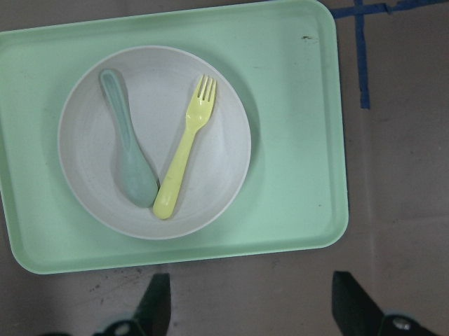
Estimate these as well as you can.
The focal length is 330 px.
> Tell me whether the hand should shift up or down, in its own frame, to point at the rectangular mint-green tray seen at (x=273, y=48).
up
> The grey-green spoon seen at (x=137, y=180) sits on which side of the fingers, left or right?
left
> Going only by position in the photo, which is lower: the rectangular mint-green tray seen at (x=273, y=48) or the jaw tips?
the jaw tips
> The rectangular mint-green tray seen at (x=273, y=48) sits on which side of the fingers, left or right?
right
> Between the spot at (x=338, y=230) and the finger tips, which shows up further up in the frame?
the spot at (x=338, y=230)
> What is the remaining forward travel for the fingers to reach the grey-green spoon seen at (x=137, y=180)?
19.1 centimeters
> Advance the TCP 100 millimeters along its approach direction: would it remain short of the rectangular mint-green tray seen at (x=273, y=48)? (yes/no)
yes
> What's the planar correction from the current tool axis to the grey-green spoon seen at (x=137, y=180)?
left 10.8 centimeters / up 2.6 centimeters
